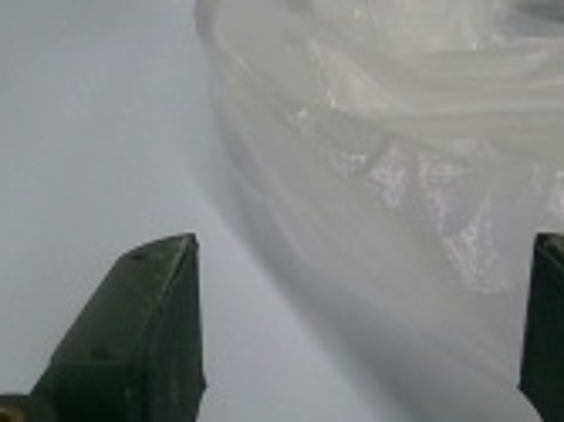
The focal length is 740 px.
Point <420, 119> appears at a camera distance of 6.8in.
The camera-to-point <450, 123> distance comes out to 6.7in.
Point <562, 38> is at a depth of 7.2in.
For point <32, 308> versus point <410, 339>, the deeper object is point <32, 308>.
